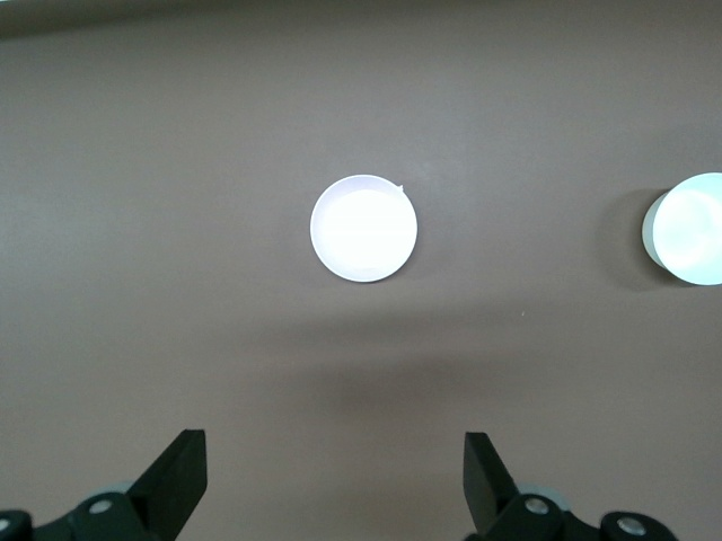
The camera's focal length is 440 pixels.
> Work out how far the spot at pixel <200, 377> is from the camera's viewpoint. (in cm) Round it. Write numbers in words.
fifty-seven centimetres
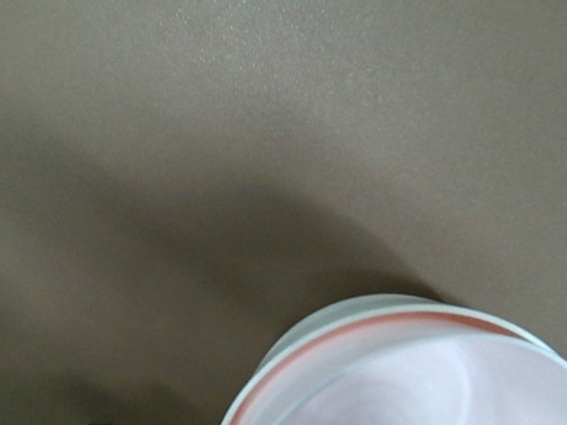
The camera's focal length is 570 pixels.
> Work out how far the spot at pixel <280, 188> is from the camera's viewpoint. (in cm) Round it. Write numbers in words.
twenty centimetres
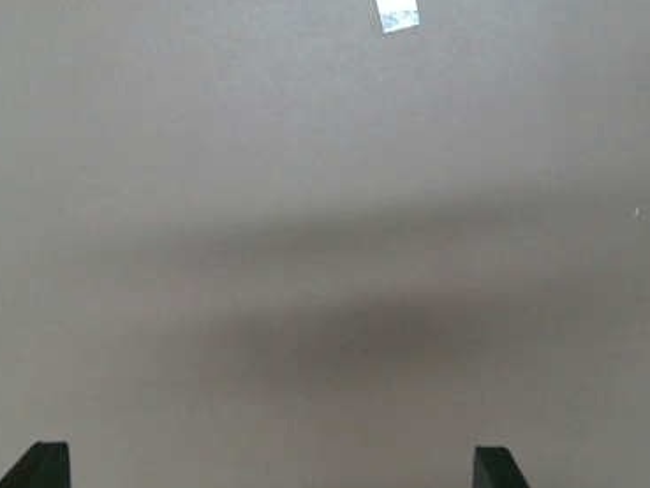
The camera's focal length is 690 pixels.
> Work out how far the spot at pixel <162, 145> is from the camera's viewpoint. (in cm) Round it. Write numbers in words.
forty-six centimetres
